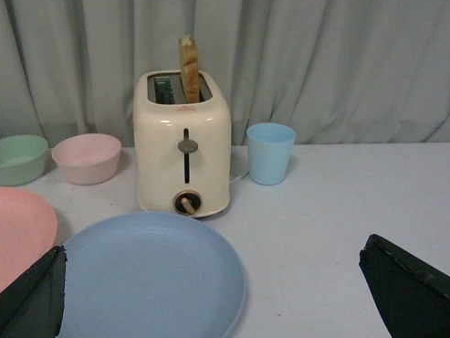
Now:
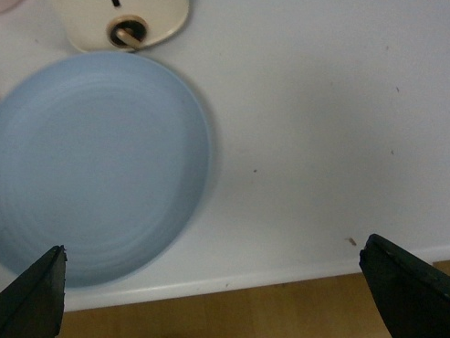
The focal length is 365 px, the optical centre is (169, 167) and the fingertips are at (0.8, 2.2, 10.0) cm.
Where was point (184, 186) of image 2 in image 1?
[219, 316]
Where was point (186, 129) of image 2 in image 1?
[224, 274]
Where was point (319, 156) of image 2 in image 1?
[334, 312]
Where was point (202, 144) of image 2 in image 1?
[236, 289]
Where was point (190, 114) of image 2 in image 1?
[228, 266]
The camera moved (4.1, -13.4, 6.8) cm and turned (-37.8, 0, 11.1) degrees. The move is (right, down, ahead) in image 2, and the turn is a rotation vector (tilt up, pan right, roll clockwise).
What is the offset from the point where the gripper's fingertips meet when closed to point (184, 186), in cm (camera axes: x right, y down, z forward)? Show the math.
In image 1: (219, 316)
Lens distortion: small
Without the rotation = (219, 316) rotated by (37.8, 0, -11.1) degrees = (221, 54)
Shift in y = 54 − 186 = -132 px
Pixels from centre = 54 − 167 = -113 px
Depth = (focal length × move down − pixels from centre × move ahead) ÷ shift = (365 × (-13.4) − (-113) × 6.8) ÷ (-132) = (-4891 − (-768.4)) ÷ (-132) = -4122.6 ÷ (-132) = 31.2 cm
Right of the camera = (x − centre x) × depth ÷ focal length = (184 − 169) × 31.2 ÷ 365 = 1.3 cm
Down from the camera = (y − centre y) × depth ÷ focal length = (186 − 167) × 31.2 ÷ 365 = 1.6 cm
Offset = (right, down, depth) − fingertips = (1.3, 1.6, 31.2) − (0.8, 2.2, 10.0) = (0.5, -0.6, 21.2) cm
Would closing now pinch that exact spot? no
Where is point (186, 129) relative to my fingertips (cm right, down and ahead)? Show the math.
In image 1: (224, 274)
Lens distortion: small
Without the rotation = (224, 274) rotated by (37.8, 0, -11.1) degrees = (222, 11)
Shift in y = 11 − 129 = -118 px
Pixels from centre = 11 − 167 = -156 px
Depth = (focal length × move down − pixels from centre × move ahead) ÷ shift = (365 × (-13.4) − (-156) × 6.8) ÷ (-118) = (-4891 − (-1060.8)) ÷ (-118) = -3830.2 ÷ (-118) = 32.5 cm
Right of the camera = (x − centre x) × depth ÷ focal length = (186 − 169) × 32.5 ÷ 365 = 1.5 cm
Down from the camera = (y − centre y) × depth ÷ focal length = (129 − 167) × 32.5 ÷ 365 = -3.4 cm
Offset = (right, down, depth) − fingertips = (1.5, -3.4, 32.5) − (0.8, 2.2, 10.0) = (0.7, -5.6, 22.5) cm
Would closing now pinch that exact spot? no
